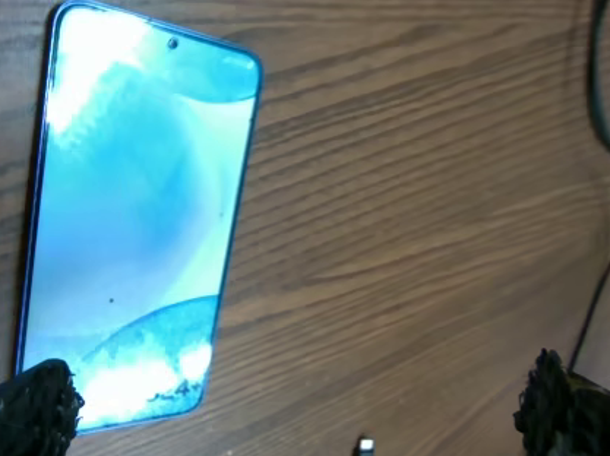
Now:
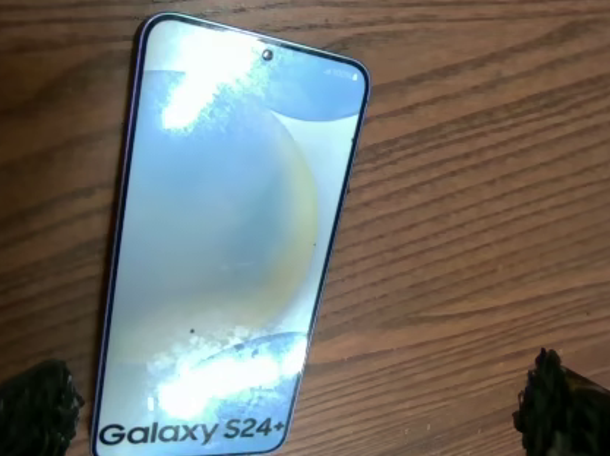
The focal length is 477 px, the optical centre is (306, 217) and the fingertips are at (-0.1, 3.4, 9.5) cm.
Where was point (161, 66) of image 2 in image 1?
[73, 51]
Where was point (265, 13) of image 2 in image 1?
[168, 7]
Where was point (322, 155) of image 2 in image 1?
[224, 134]
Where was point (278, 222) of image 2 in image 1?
[187, 197]
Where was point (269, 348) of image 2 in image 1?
[184, 313]
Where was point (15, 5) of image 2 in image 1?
out of view
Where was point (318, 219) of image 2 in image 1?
[223, 192]
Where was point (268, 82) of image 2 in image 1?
[174, 68]
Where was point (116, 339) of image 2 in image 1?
[35, 317]
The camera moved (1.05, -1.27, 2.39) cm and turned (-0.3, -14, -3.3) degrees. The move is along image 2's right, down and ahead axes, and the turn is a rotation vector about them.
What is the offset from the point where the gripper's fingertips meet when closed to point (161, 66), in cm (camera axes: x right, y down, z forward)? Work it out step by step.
Match in image 1: (73, 51)
Lens distortion: small
Without the rotation = (73, 51) rotated by (0.3, 14, 3.3) degrees = (213, 53)
Shift in x = 213 - 161 = 52 px
Pixels from centre = 213 - 306 = -93 px
Depth = (focal length * move right - pixels from centre * move ahead) / shift = (477 * 1.05 - (-93) * 2.39) / 52 = (500.85 - (-222.27)) / 52 = 723.12 / 52 = 13.9 cm
Right of the camera = (x - centre x) * depth / focal length = (161 - 306) * 13.9 / 477 = -4.2 cm
Down from the camera = (y - centre y) * depth / focal length = (66 - 217) * 13.9 / 477 = -4.4 cm
Offset = (right, down, depth) - fingertips = (-4.2, -4.4, 13.9) - (-0.1, 3.4, 9.5) = (-4.1, -7.8, 4.4) cm
If I closed now, would that point be between the fingertips? no
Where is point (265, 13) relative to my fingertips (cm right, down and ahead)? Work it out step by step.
Match in image 1: (168, 7)
Lens distortion: small
Without the rotation = (168, 7) rotated by (0.3, 14, 3.3) degrees = (300, 8)
Shift in x = 300 - 265 = 35 px
Pixels from centre = 300 - 306 = -6 px
Depth = (focal length * move right - pixels from centre * move ahead) / shift = (477 * 1.05 - (-6) * 2.39) / 35 = (500.85 - (-14.34)) / 35 = 515.19 / 35 = 14.7 cm
Right of the camera = (x - centre x) * depth / focal length = (265 - 306) * 14.7 / 477 = -1.3 cm
Down from the camera = (y - centre y) * depth / focal length = (13 - 217) * 14.7 / 477 = -6.3 cm
Offset = (right, down, depth) - fingertips = (-1.3, -6.3, 14.7) - (-0.1, 3.4, 9.5) = (-1.2, -9.7, 5.2) cm
If I closed now, would that point be between the fingertips? no
